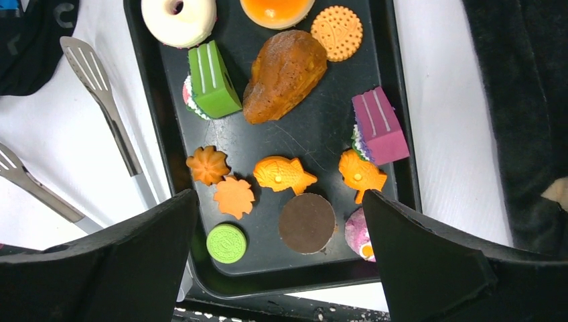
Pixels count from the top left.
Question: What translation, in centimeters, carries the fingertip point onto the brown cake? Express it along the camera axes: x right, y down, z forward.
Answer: 0.4, -10.1, 10.8

